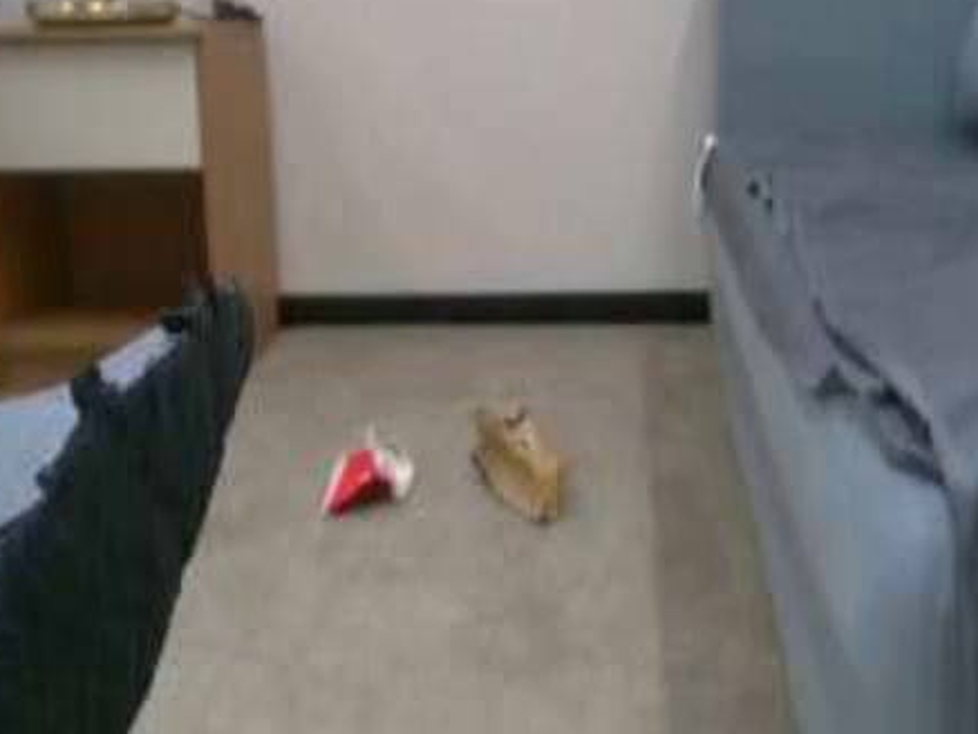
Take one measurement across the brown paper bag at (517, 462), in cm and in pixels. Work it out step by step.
True size ≈ 17.9 cm
Edge pixels: (479, 408), (556, 518)
Size in pixels = √((556 - 479)² + (518 - 408)²) = 134 px
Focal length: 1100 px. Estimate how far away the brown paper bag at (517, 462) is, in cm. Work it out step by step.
Distance = focal length · true size / size in pixels = 1100 · 17.9 / 134 = 146.9 cm
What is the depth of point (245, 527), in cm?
135.7
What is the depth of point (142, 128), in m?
1.705
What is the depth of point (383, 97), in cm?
203.9
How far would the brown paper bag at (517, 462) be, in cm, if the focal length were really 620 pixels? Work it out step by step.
Distance = focal length · true size / size in pixels = 620 · 17.9 / 134 = 82.8 cm
